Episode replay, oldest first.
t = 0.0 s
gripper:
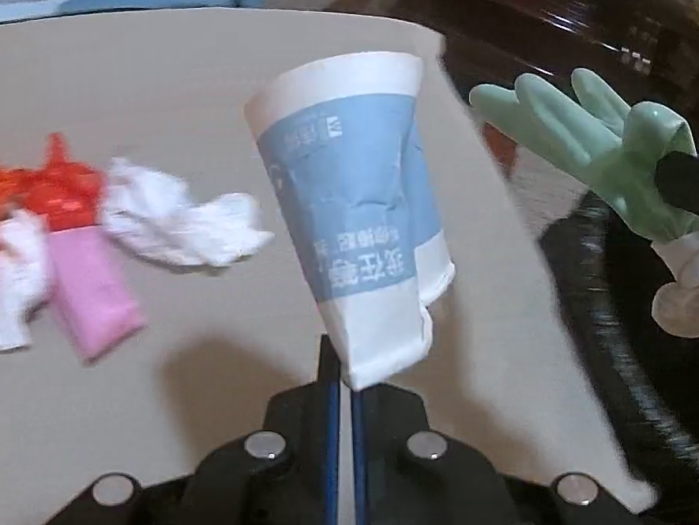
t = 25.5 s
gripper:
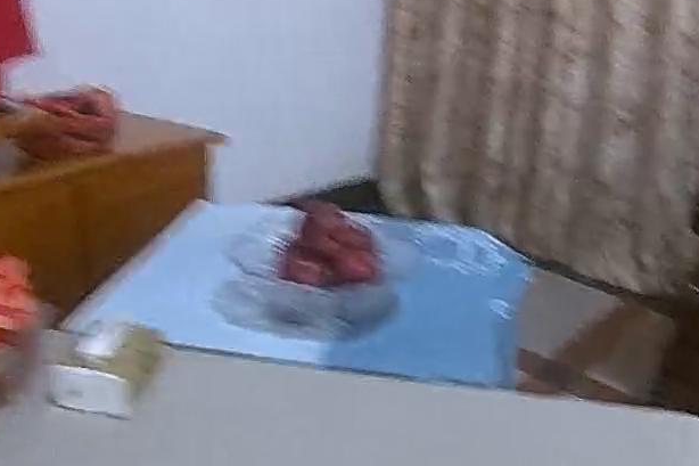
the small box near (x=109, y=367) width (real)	11.1 cm.
